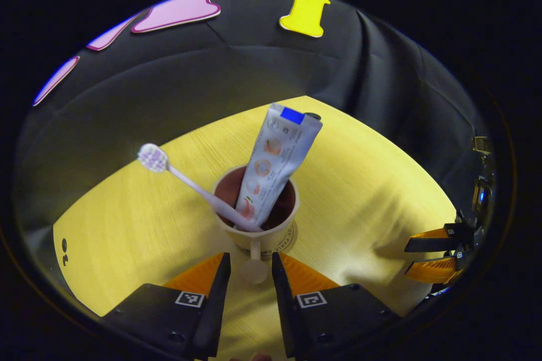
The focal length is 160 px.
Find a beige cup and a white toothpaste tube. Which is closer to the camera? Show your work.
Beige cup: pixel (227, 186), depth: about 16.1 cm
White toothpaste tube: pixel (289, 129), depth: about 11.0 cm
Depths: 11.0 < 16.1
Closer: white toothpaste tube
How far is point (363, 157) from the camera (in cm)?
27.1
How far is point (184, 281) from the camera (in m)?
0.084
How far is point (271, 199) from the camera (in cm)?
14.0
